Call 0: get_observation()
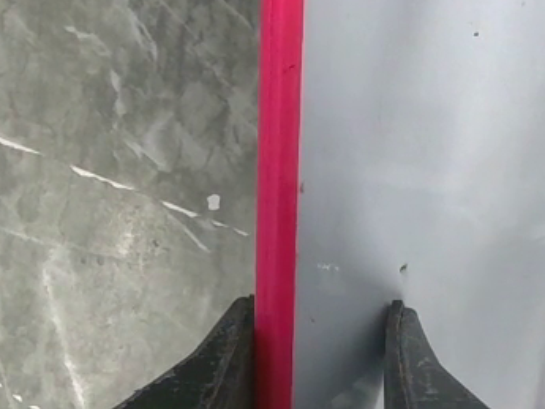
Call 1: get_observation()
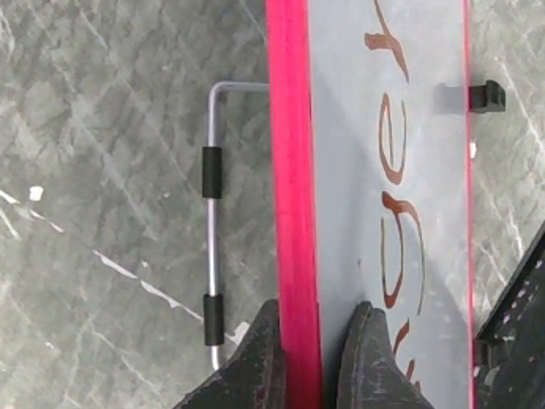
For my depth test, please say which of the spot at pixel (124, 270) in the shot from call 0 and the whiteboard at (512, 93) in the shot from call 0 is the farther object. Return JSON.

{"value": "spot at pixel (124, 270) in the shot from call 0"}

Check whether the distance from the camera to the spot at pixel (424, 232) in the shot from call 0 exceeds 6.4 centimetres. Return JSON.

{"value": true}

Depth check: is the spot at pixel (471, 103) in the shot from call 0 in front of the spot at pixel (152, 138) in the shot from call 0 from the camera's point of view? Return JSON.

{"value": true}

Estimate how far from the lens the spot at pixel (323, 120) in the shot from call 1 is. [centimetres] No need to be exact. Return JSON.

{"value_cm": 12}

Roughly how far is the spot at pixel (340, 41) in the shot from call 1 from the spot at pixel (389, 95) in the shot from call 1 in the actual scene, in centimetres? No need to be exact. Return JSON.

{"value_cm": 5}

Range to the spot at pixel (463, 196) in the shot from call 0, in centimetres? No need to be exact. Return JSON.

{"value_cm": 15}

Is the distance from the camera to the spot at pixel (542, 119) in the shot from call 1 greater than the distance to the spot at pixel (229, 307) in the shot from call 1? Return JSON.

{"value": true}

